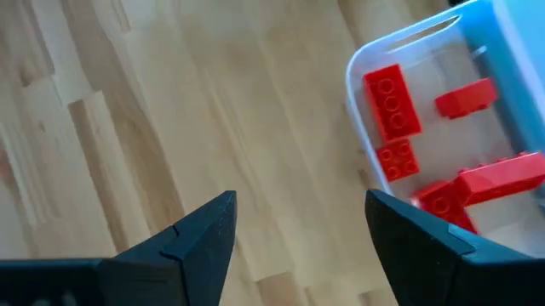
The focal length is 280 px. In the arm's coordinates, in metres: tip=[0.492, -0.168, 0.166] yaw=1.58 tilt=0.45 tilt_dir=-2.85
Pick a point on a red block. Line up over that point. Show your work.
Red block: at (390, 101)
Where the gripper would land: (310, 186)
Error right in the image: about 0.070 m
Error up in the image: about 0.075 m
Image right, in the arm's axes = (cos(yaw), sin(yaw)) = (cos(1.58), sin(1.58)) = (-0.009, 1.000)
Image up, in the arm's axes = (-sin(yaw), cos(yaw)) = (-1.000, -0.009)
Move = error right * image right + error up * image up = 0.070 * (-0.009, 1.000) + 0.075 * (-1.000, -0.009) = (-0.076, 0.069) m
New position = tip + move = (0.492, -0.168) + (-0.076, 0.069) = (0.416, -0.099) m
Distance to move = sqrt((-0.076)^2 + 0.069^2) = 0.103 m
Lined up already (within 0.02 m)? 0.103 >= 0.02, so no
